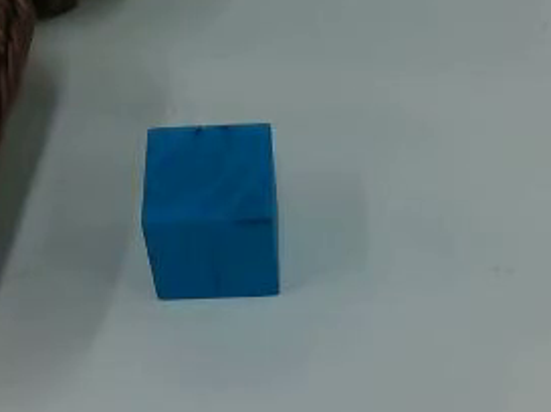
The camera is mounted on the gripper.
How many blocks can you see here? There is one block.
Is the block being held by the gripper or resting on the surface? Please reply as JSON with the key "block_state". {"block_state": "resting on the surface"}
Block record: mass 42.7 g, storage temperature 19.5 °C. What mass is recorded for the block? The block's recorded mass is 42.7 g.
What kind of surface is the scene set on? It is a plain, smooth, whitish surface.
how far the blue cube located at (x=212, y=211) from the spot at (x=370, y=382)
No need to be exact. 9cm.
